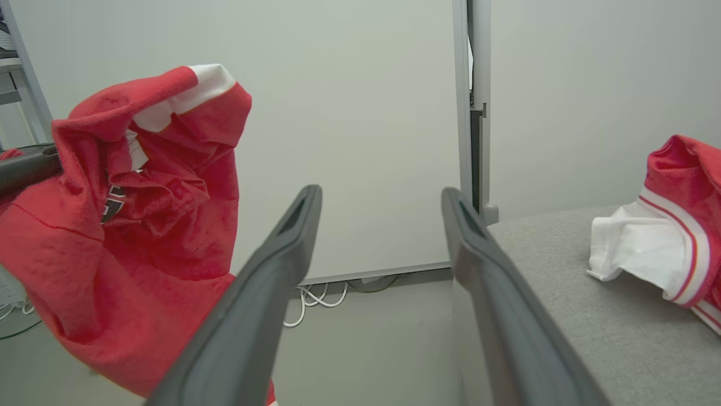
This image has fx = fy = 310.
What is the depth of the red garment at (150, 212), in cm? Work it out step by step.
True size ~ 14.4 cm
Edge pixels: (56, 144), (228, 269)
Size in the image = sqrt((228 - 56)**2 + (269 - 144)**2) = 213 px
Depth = focal length * true size / size in the image = 310 * 14.4 / 213 = 21.0 cm
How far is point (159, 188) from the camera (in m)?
0.202
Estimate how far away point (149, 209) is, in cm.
19.9
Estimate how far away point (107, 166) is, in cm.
17.9
